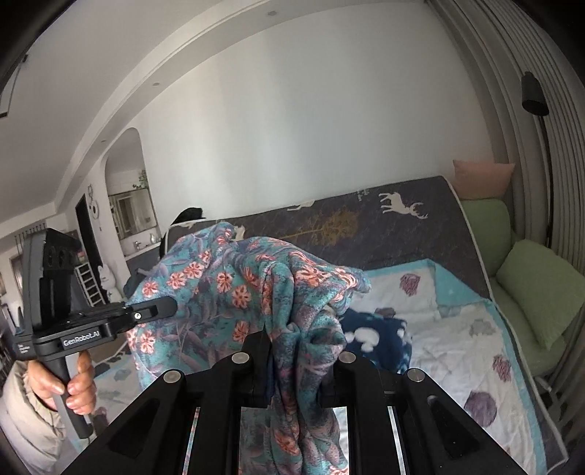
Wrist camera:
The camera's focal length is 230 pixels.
[INFO] bed position in the image: (453,329)
